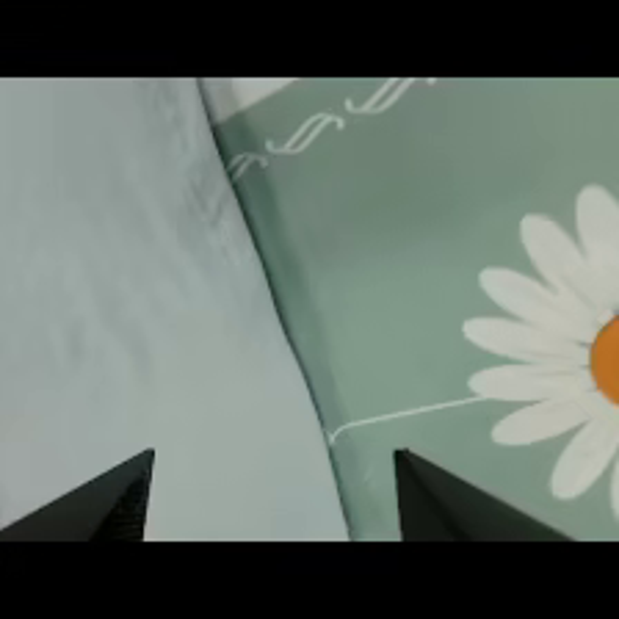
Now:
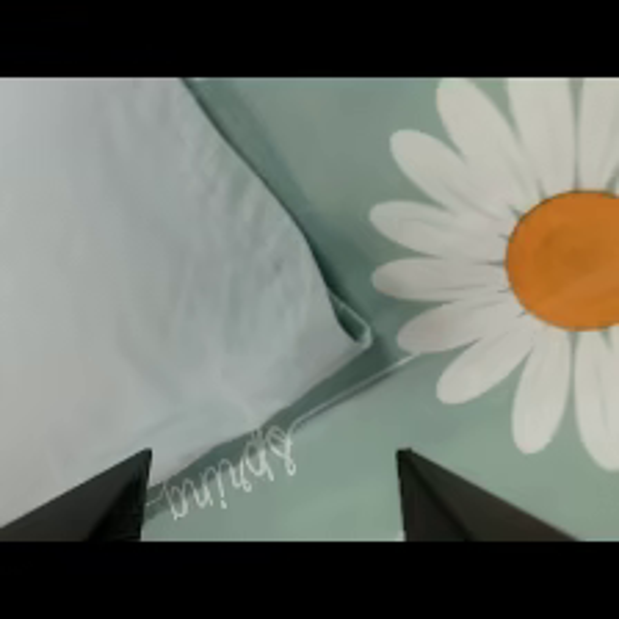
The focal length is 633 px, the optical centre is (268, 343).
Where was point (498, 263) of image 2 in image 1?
[585, 344]
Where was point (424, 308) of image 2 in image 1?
[504, 362]
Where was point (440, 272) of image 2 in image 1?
[530, 338]
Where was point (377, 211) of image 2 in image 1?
[487, 273]
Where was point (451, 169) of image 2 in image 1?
[569, 259]
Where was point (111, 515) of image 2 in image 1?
on the gripper
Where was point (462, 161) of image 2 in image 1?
[581, 255]
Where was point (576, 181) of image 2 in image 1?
out of view
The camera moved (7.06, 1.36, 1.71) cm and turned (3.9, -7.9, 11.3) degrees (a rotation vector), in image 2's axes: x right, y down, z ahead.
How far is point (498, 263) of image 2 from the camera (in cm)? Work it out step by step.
Same point in image 1: (585, 344)
Lens distortion: small
Corrected for the turn = (585, 344) rotated by (-3.9, 7.9, -11.3) degrees = (700, 312)
Disparity in x = 700 - 498 = 202 px
Pixels from centre = 700 - 268 = 432 px
Depth = (focal length * move right - pixels from centre * move ahead) / disparity = (633 * 7.06 - 432 * 1.71) / 202 = (4468.98 - 738.72) / 202 = 3730.26 / 202 = 18.5 cm
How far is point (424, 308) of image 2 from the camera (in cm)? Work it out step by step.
Same point in image 1: (504, 362)
Lens distortion: small
Corrected for the turn = (504, 362) rotated by (-3.9, 7.9, -11.3) degrees = (613, 349)
Disparity in x = 613 - 424 = 189 px
Pixels from centre = 613 - 268 = 345 px
Depth = (focal length * move right - pixels from centre * move ahead) / disparity = (633 * 7.06 - 345 * 1.71) / 189 = (4468.98 - 589.95) / 189 = 3879.03 / 189 = 20.5 cm
